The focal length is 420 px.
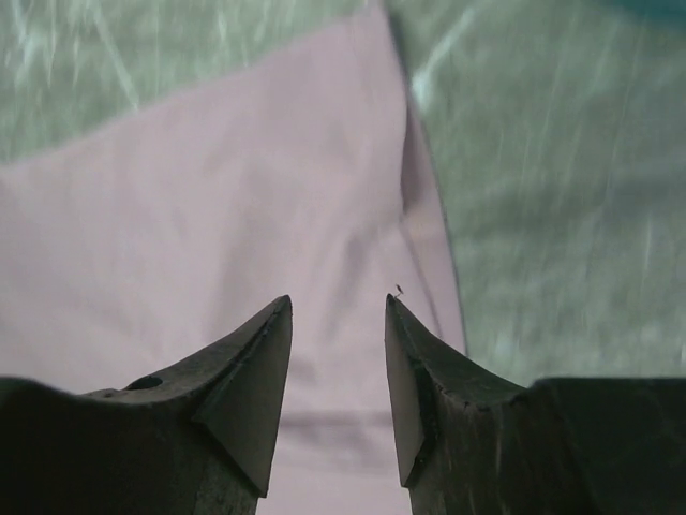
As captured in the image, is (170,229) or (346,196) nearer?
(346,196)

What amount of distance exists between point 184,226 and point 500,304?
0.596 feet

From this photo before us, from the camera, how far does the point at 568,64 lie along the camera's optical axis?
0.620 ft

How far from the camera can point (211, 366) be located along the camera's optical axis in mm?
86

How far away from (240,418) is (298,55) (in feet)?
0.599

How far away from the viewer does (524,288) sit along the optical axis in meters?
0.216

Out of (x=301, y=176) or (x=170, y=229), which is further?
(x=170, y=229)

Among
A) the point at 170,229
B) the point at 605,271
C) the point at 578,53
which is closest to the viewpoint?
the point at 578,53

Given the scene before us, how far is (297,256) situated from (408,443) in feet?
0.524

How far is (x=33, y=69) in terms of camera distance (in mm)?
239

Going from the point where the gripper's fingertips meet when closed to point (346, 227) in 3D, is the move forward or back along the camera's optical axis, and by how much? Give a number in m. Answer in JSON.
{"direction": "forward", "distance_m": 0.077}

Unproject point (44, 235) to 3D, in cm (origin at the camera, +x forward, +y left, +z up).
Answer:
(26.6, 19.6, 1.3)

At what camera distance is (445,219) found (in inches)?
8.50

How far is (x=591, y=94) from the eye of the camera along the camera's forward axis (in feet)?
0.624

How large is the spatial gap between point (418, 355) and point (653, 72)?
0.181 metres

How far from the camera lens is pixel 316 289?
23.8cm

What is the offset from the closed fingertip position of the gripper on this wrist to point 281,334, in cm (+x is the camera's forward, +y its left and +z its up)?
(-2.1, 1.6, -0.5)

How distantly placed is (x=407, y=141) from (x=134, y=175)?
0.519ft

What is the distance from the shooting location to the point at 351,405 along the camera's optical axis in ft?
0.829

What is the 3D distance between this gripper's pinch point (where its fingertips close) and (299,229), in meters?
0.092

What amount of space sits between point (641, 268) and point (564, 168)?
2.46 inches

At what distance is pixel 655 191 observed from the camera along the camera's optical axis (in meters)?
0.194

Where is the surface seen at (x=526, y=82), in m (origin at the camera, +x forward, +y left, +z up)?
(0.194, -0.081, 0.080)

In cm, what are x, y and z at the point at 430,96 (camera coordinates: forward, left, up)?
(20.3, -3.8, 7.7)

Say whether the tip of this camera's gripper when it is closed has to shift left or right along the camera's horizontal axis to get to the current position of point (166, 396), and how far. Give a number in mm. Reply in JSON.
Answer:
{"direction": "left", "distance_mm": 24}

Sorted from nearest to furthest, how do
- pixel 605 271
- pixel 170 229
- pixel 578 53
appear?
pixel 578 53 < pixel 605 271 < pixel 170 229

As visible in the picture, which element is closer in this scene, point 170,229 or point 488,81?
point 488,81
